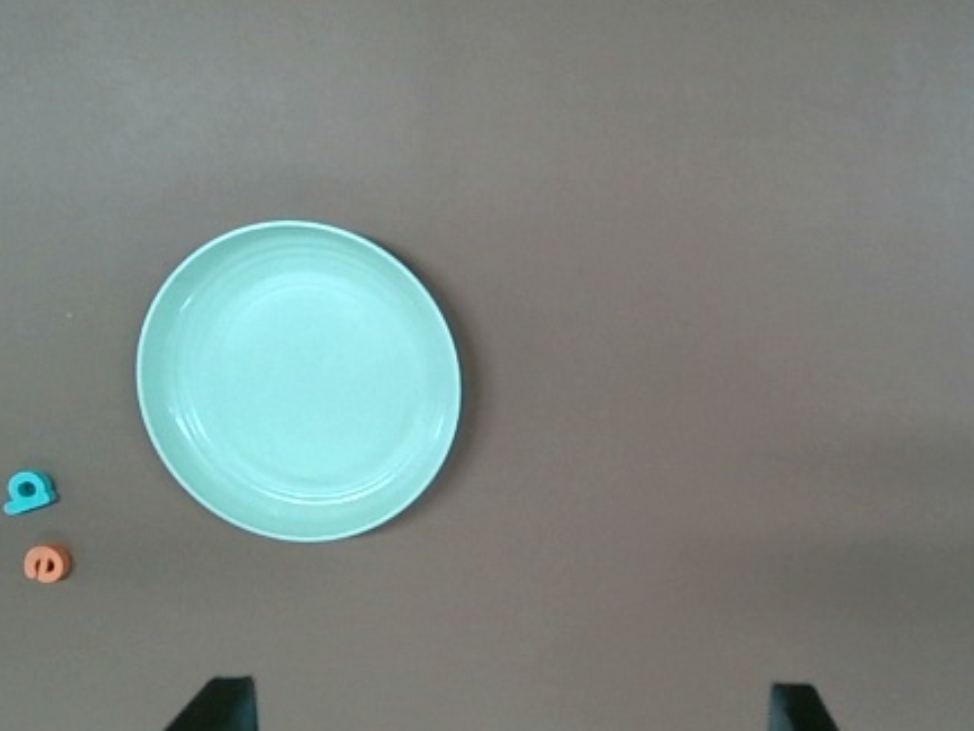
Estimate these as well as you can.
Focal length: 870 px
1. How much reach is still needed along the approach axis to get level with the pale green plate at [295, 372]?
Still 0.392 m.
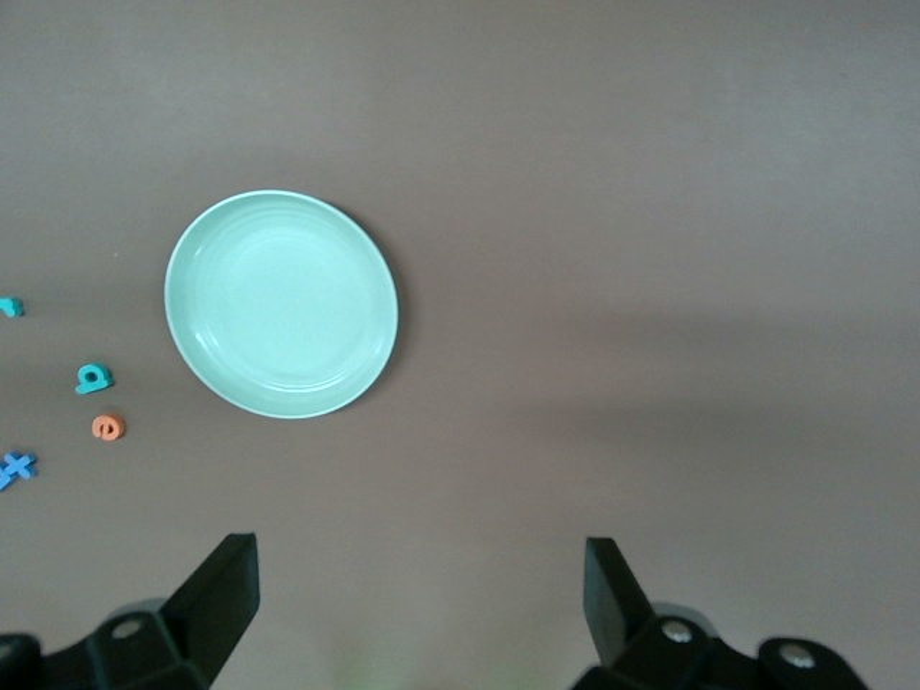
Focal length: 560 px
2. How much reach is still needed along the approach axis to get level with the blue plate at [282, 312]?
Still 0.340 m.
